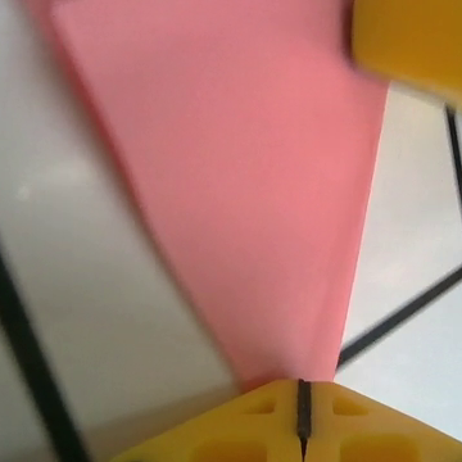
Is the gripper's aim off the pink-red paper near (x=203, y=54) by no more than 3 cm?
No.
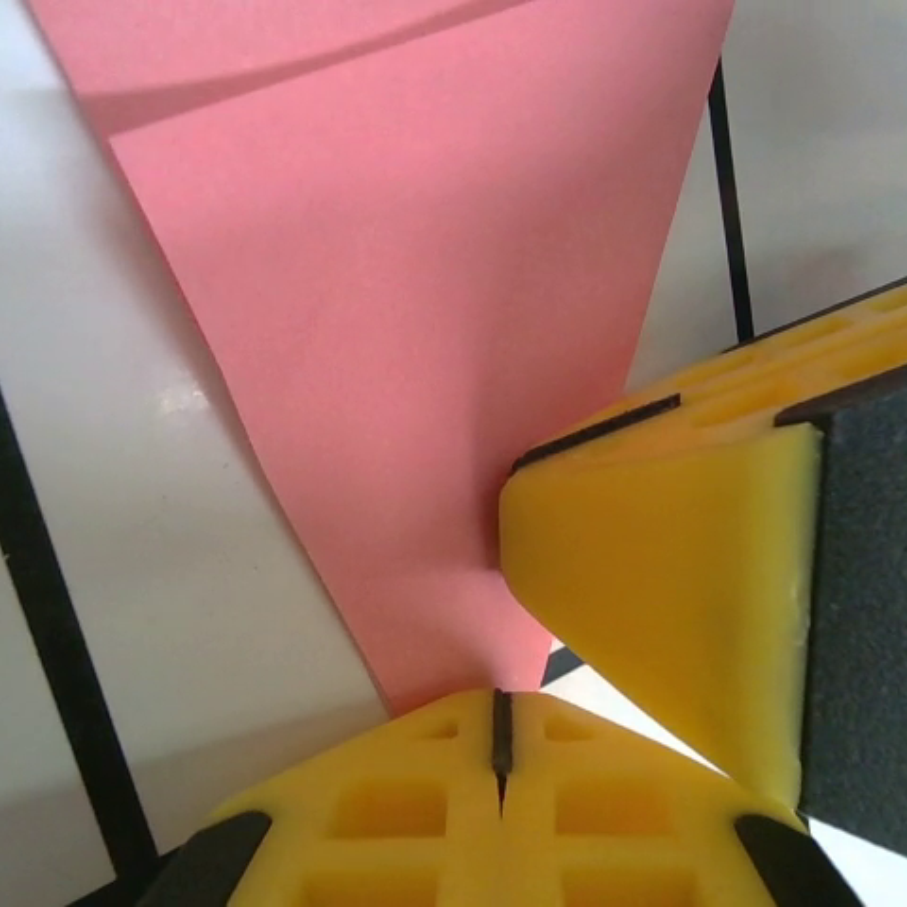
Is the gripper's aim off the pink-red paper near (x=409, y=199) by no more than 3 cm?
No.
